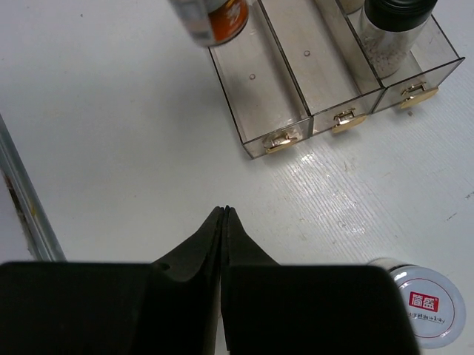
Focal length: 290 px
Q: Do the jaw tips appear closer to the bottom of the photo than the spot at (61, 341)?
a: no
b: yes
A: a
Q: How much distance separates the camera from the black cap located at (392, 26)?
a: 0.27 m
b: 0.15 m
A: a
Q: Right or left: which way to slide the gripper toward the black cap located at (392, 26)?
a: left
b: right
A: b
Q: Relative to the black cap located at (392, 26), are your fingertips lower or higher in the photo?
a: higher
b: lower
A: b
